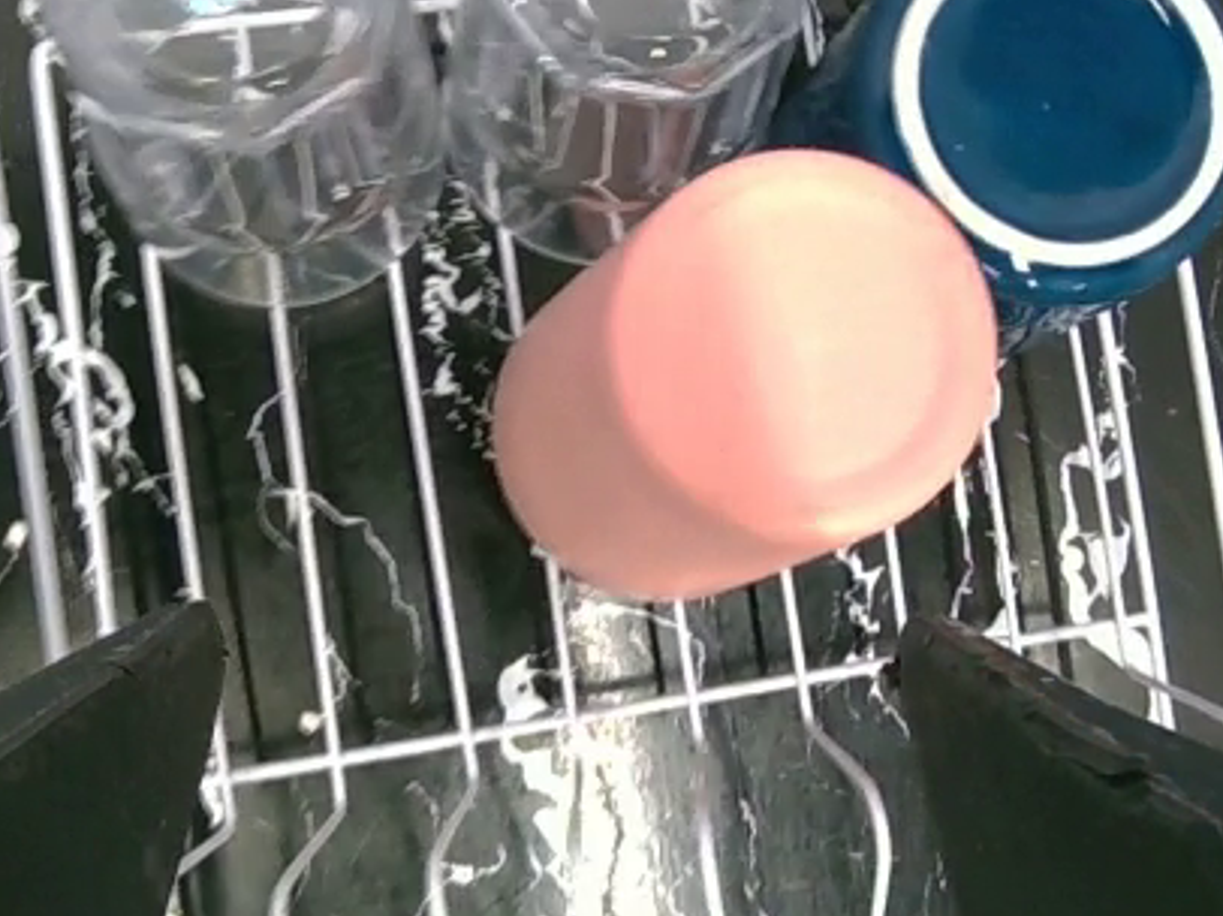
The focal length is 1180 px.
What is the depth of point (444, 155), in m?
0.304
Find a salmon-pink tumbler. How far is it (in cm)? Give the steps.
Position in the image: (760, 384)
Edges: (656, 211), (826, 551)
Apparent span = √((826 − 656)² + (551 − 211)²) = 380 px
True span ≈ 5.7 cm
Distance = focal length × true span / apparent span = 1180 × 5.7 / 380 = 17.7 cm
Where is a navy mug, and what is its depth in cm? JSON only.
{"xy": [1040, 70], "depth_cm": 23.1}
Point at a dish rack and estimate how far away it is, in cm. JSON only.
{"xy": [76, 414], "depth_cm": 30.5}
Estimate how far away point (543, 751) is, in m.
0.319
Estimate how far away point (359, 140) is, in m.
0.231
